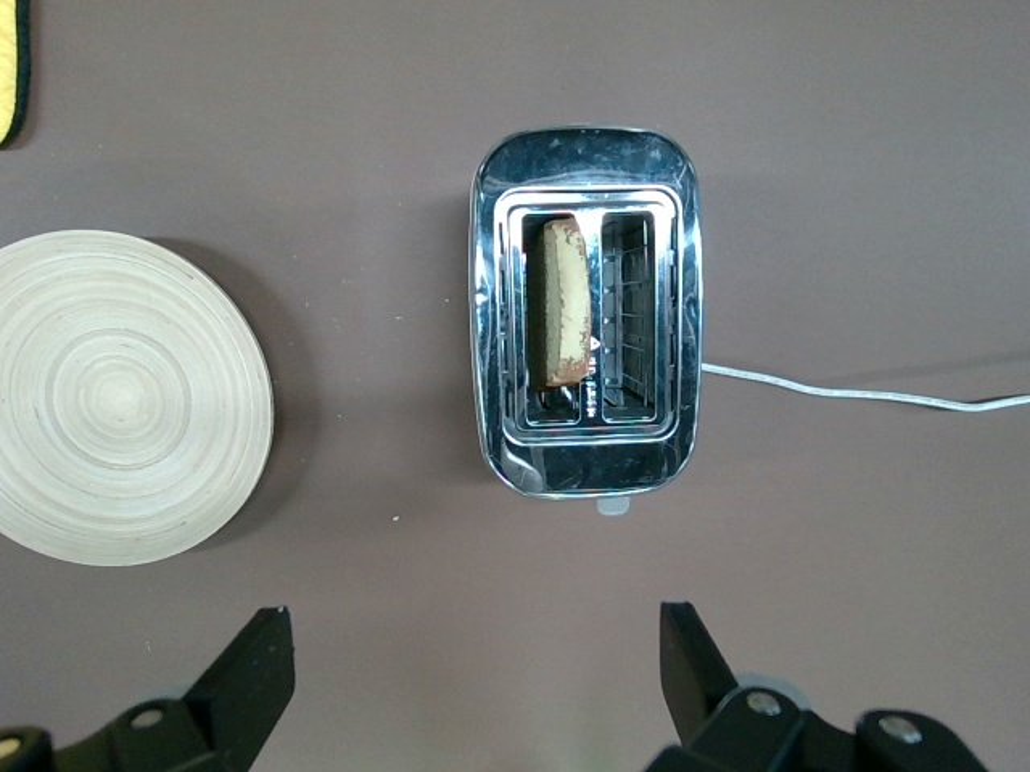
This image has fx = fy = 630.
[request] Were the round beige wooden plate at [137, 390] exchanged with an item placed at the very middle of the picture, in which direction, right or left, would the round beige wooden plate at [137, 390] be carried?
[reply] right
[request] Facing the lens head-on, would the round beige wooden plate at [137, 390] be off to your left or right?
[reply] right
